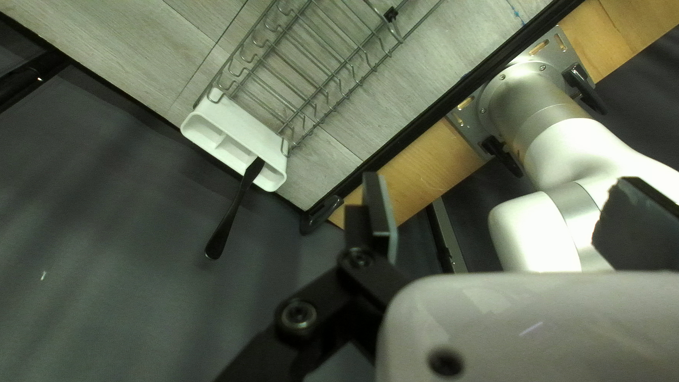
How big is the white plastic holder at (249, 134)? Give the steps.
True size ~ 15.2 cm
Opposite edges: (195, 108), (286, 176)
Apparent size = sqrt((286 - 195)**2 + (176 - 108)**2) = 114 px
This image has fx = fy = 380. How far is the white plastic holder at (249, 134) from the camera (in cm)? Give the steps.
Distance from the camera = focal length * true size / apparent size = 380 * 15.2 / 114 = 50.7 cm
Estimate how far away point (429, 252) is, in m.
0.885
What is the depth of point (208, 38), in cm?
53.2
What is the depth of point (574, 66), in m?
0.546
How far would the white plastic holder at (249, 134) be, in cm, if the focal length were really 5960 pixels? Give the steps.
Distance from the camera = focal length * true size / apparent size = 5960 * 15.2 / 114 = 794.7 cm
